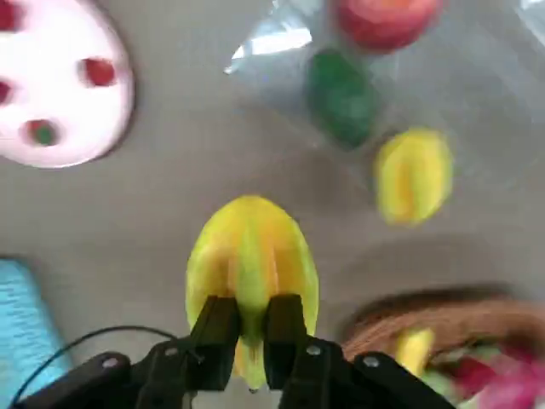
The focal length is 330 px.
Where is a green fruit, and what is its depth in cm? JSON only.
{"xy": [341, 98], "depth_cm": 30.0}
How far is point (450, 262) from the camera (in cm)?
46.9
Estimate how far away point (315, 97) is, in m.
0.32
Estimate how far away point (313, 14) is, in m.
0.34
